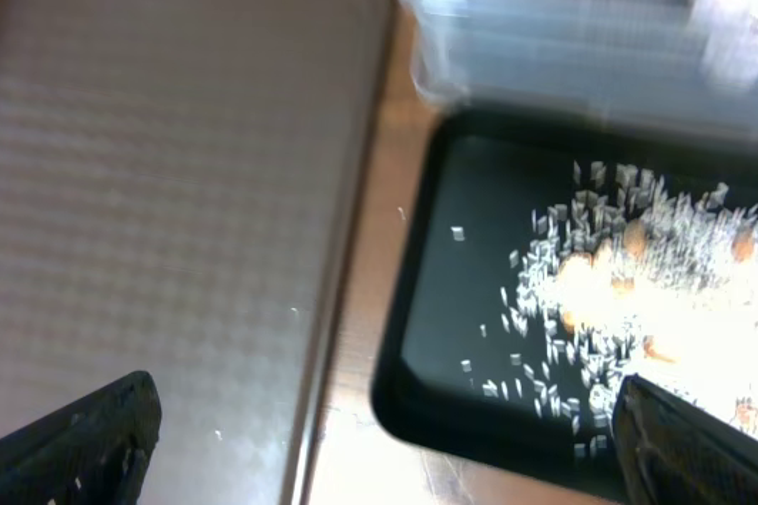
Verify: TCP axis passes within 40 millimetres of the black tray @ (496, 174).
a. Yes
b. No

b.

How far forward until the jaws are level with the black tray?
a. 118 millimetres
b. 202 millimetres

b.

